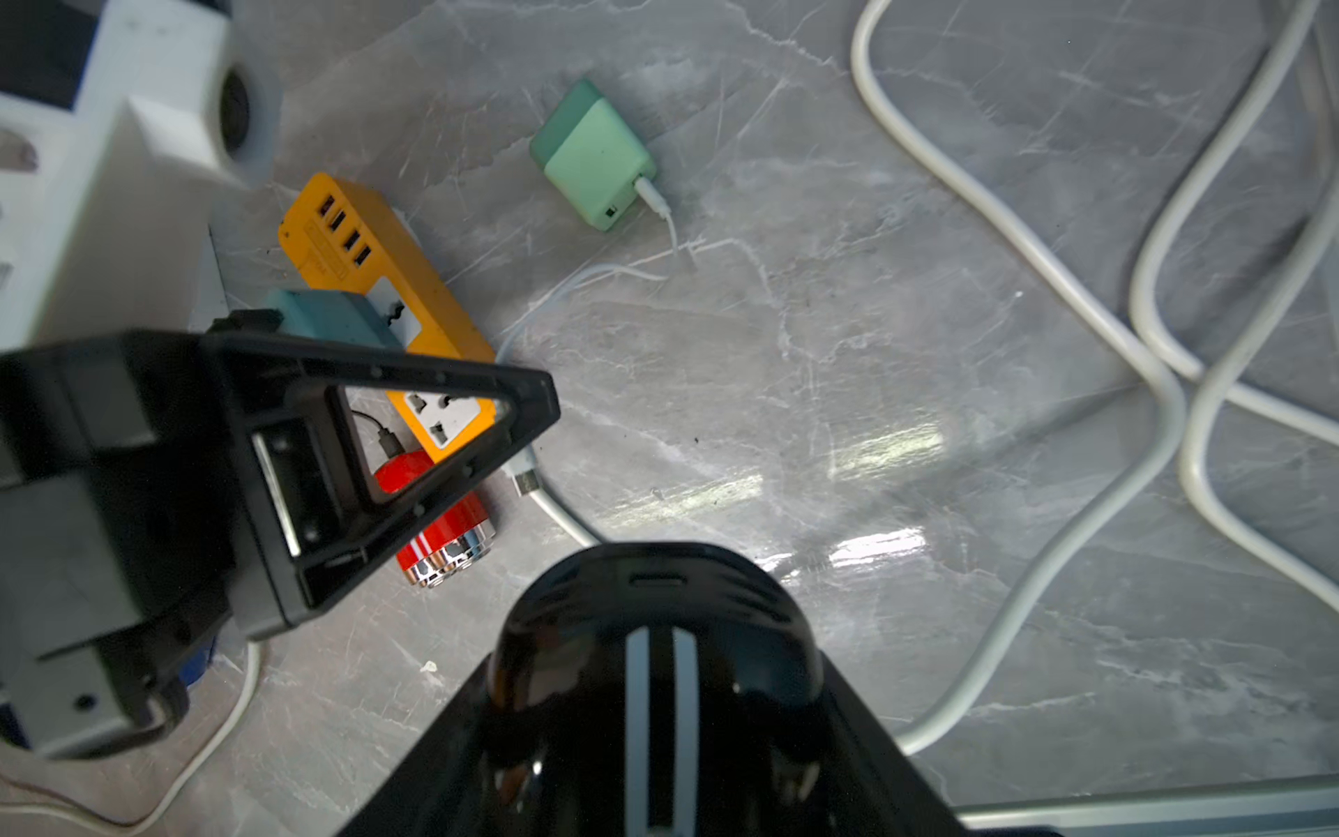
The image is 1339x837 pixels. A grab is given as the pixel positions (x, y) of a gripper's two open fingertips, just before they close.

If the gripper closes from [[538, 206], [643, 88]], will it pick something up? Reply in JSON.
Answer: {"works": true}

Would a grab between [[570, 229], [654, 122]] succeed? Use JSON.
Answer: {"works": true}

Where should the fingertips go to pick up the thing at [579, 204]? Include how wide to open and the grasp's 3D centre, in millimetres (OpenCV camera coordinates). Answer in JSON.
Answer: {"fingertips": [[569, 230], [659, 125]], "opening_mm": 64, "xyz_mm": [-20, -105, 231]}

